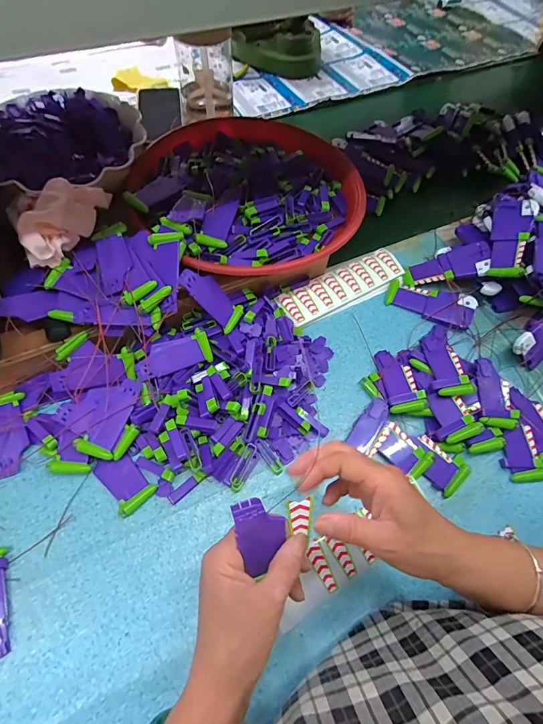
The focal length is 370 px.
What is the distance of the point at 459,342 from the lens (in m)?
0.52

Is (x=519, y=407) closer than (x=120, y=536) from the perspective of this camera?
No

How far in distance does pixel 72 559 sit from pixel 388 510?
0.31 meters

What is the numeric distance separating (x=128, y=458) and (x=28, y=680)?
199 mm

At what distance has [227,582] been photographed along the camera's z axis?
0.26 m

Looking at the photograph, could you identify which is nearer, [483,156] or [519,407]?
[519,407]

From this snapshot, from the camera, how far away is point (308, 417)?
0.43m

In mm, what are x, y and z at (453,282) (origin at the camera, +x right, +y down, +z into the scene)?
(258, -113, 528)

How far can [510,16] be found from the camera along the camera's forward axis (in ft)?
3.54

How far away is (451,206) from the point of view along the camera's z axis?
652 mm

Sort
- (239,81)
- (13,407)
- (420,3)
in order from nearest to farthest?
(13,407) < (239,81) < (420,3)

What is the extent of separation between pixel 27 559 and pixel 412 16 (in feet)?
4.84

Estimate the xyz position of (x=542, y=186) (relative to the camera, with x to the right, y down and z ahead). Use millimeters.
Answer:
(411, -266, 565)

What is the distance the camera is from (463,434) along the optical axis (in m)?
0.42

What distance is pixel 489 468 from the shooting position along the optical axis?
436mm

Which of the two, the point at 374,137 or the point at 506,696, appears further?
the point at 374,137

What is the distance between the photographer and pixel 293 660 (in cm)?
34.2

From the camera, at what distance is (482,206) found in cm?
58.6

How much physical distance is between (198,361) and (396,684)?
13.39 inches

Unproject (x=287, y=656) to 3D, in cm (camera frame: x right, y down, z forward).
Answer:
(1.4, 27.1, 34.2)

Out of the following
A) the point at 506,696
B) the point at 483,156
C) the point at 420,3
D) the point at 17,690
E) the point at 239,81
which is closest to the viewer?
the point at 506,696

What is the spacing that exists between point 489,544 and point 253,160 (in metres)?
0.54

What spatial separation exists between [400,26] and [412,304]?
3.163ft
